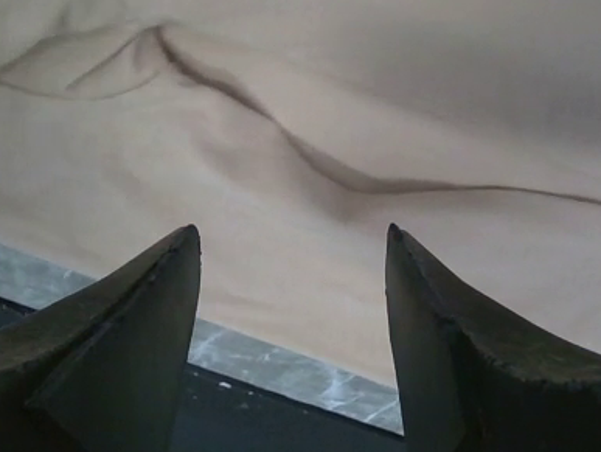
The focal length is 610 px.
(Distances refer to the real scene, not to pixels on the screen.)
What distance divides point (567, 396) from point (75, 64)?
0.20m

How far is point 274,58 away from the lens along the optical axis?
0.20m

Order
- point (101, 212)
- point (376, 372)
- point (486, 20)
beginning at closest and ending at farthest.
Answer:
1. point (486, 20)
2. point (101, 212)
3. point (376, 372)

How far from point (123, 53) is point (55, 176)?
71mm

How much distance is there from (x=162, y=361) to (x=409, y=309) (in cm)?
4.7

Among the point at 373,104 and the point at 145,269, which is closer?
the point at 145,269

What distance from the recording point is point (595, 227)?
0.21m

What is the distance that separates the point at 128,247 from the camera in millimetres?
264

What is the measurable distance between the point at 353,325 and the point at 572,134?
122 millimetres

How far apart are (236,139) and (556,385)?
0.18 metres

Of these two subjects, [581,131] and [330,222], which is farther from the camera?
[330,222]

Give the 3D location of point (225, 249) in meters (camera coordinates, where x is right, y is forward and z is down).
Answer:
(-0.030, 0.253, 0.009)

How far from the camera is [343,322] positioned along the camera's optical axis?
0.874ft

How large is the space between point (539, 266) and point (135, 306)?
17.4cm

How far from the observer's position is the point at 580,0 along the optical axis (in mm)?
165

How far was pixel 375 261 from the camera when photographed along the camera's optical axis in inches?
9.51

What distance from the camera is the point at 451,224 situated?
0.22 m

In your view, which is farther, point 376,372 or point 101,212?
point 376,372

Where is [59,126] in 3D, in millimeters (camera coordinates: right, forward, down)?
(-90, 228, -37)

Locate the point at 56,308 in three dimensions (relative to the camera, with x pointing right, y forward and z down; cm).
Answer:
(-3.8, 9.8, 1.3)

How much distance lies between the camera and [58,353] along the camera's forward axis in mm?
78

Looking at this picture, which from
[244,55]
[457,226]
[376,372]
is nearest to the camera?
[244,55]

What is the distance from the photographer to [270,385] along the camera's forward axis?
30.9 centimetres
